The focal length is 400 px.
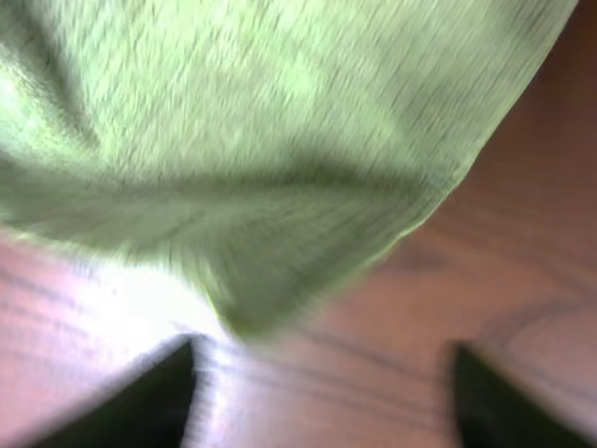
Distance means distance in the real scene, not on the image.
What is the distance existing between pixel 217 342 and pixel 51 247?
0.098m

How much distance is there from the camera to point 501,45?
0.190 m

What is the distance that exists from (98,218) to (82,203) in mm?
11

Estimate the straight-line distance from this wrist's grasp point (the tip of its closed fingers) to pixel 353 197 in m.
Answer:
0.121

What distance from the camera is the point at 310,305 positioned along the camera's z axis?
21.4 cm

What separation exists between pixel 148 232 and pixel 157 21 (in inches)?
3.99

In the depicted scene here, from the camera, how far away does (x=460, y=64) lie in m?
0.192

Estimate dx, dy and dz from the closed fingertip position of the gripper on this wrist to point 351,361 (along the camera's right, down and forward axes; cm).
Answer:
(2.4, 4.0, 12.3)

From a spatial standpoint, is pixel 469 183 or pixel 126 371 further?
pixel 126 371

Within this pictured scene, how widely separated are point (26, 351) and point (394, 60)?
245 mm

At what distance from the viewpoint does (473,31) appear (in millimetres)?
189

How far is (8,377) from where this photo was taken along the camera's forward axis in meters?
0.227

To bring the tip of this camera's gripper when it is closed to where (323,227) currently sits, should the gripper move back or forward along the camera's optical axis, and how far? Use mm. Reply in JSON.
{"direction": "forward", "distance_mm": 112}

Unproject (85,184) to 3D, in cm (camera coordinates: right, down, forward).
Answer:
(-10.7, -2.0, 20.9)

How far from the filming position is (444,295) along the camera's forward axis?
211mm

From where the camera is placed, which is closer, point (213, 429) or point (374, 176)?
point (374, 176)

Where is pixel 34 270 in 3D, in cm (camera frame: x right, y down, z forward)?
(-13.7, 2.4, 21.6)

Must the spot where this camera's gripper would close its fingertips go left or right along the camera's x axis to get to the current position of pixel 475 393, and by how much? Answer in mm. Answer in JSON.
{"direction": "right", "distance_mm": 26}

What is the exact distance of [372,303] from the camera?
0.213 m

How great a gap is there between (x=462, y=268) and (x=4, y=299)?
241mm

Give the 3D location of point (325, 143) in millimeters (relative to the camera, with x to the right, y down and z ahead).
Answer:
(14, -40, 200)

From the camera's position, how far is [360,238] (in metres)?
0.207

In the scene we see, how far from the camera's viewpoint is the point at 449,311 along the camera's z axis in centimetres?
21.2

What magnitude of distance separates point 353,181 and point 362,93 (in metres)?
0.043
